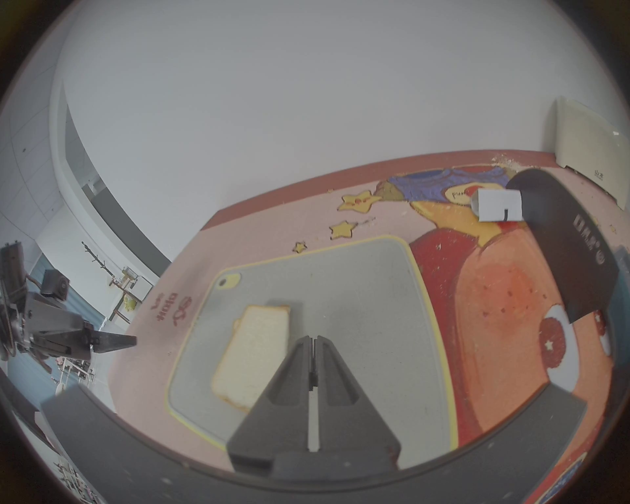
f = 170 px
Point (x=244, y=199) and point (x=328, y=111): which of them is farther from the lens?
point (x=244, y=199)

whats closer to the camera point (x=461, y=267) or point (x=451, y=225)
point (x=461, y=267)

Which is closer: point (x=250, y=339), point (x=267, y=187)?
point (x=250, y=339)

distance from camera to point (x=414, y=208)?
18.8 cm

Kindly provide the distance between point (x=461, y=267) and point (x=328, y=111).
35.2 cm

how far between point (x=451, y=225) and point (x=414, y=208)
5.3 cm

